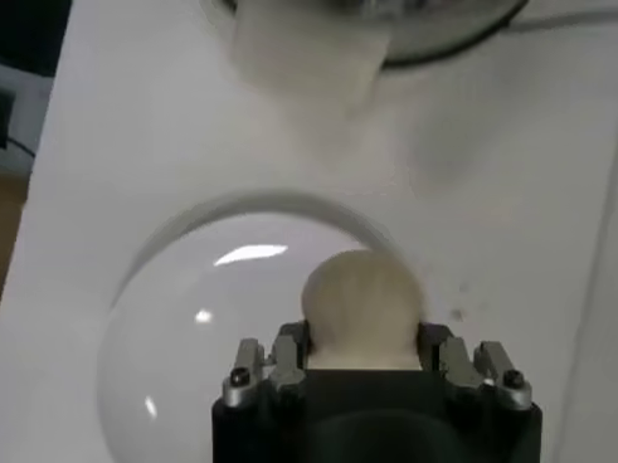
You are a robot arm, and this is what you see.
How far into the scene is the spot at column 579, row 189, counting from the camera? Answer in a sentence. The spot at column 579, row 189 has a depth from the camera of 44.5 cm.
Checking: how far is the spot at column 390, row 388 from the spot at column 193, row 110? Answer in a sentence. Taking depth into account, the spot at column 390, row 388 and the spot at column 193, row 110 are 35.9 cm apart.
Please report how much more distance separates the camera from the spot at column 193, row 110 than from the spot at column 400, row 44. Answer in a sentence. The depth of the spot at column 193, row 110 minus the depth of the spot at column 400, row 44 comes out to 13.0 cm.
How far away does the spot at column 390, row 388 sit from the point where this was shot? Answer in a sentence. The camera is separated from the spot at column 390, row 388 by 14.8 cm.
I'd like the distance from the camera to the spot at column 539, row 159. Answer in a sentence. The distance from the camera to the spot at column 539, row 159 is 44.3 cm.
